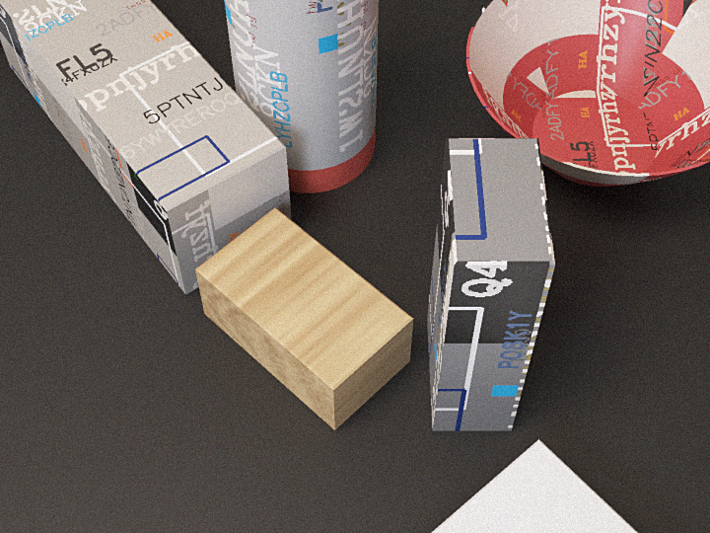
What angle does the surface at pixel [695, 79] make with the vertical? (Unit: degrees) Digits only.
36

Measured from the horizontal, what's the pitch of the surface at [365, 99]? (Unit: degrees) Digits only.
90

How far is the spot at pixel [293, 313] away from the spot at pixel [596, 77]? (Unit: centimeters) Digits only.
19.3

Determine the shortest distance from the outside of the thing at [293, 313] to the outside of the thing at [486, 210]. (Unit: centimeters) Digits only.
0.7

